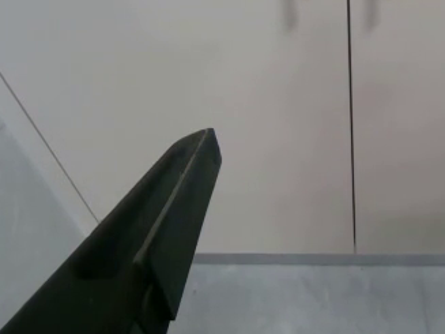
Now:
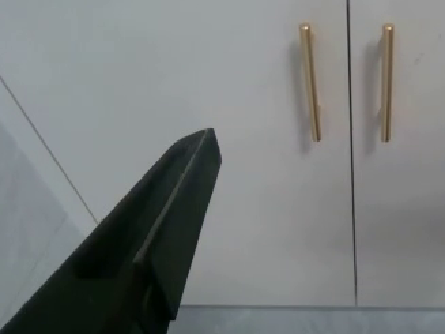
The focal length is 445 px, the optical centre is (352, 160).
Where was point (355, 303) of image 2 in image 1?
[354, 251]
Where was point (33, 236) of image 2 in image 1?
out of view
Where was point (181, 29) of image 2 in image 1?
out of view
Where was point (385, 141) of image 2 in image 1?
out of view
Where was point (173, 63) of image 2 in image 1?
out of view
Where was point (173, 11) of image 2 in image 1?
out of view
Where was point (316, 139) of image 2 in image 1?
[303, 2]
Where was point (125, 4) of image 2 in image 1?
out of view
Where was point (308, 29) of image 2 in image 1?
out of view
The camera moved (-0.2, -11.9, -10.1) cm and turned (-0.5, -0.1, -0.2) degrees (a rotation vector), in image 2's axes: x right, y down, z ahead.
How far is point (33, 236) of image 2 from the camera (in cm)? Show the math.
In image 1: out of view, so can't triangulate
Estimated depth ≈ 54.8 cm
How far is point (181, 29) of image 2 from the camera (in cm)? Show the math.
In image 1: out of view, so can't triangulate
Estimated depth ≈ 40.9 cm
